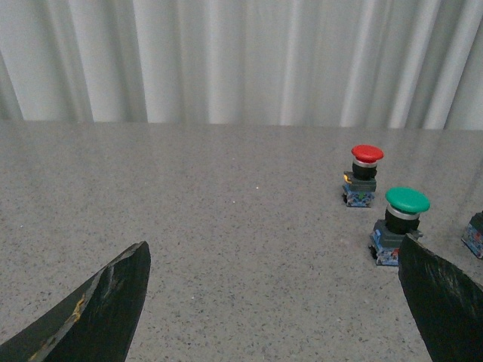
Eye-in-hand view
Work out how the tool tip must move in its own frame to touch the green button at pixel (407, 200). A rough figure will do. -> Right: 15 centimeters; down: 9 centimeters; forward: 16 centimeters.
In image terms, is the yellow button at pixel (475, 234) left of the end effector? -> No.
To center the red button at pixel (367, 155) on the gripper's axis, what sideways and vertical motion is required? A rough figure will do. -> Right: 14 centimeters; down: 8 centimeters.
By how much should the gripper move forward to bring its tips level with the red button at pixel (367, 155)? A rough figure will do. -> 25 centimeters.
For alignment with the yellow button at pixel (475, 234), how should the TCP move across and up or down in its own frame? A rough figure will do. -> Right: 25 centimeters; down: 14 centimeters.
